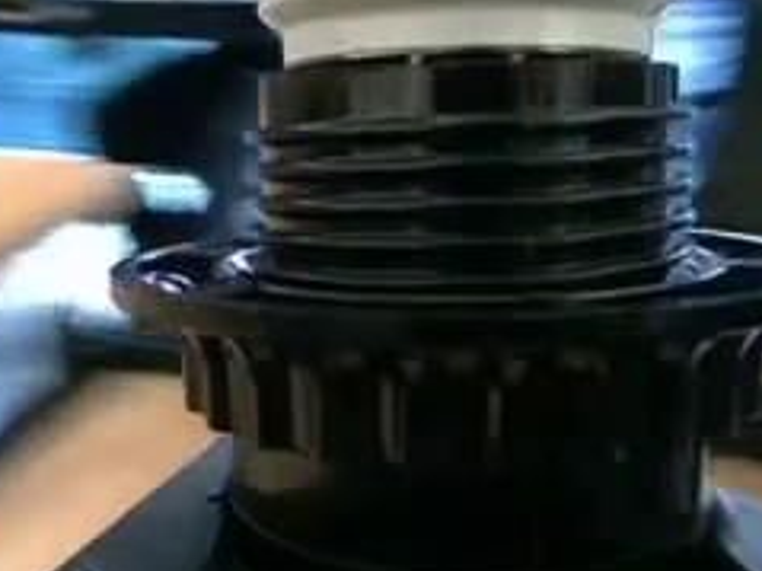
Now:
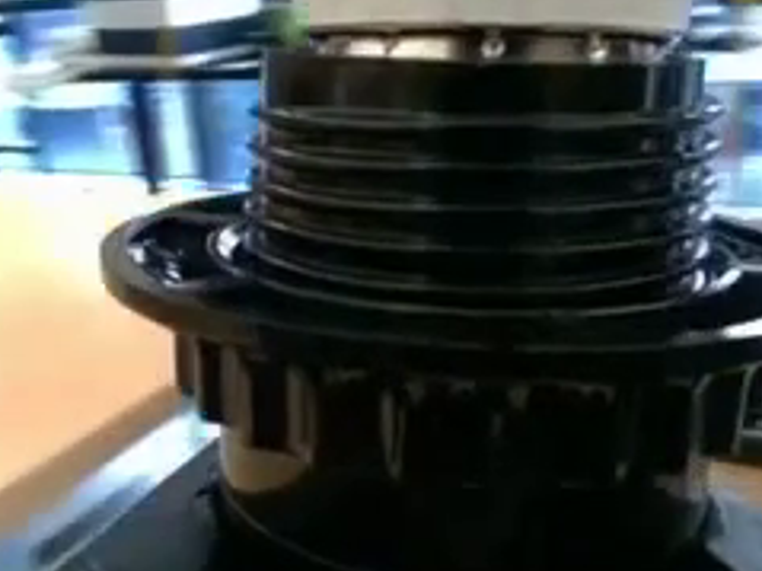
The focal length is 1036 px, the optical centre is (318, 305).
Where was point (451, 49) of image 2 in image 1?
moved
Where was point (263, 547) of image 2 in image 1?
on the gripper
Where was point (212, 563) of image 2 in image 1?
on the gripper
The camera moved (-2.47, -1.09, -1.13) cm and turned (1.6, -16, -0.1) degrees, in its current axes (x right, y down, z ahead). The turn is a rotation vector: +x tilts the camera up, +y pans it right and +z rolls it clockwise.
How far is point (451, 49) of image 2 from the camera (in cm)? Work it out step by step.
Same point in image 1: it moved, so can't triangulate
Depth by eye ≈ 7.0 cm
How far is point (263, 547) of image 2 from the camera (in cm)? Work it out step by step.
Same point in image 1: it moves with the camera, so can't triangulate
Depth by eye ≈ 8.0 cm
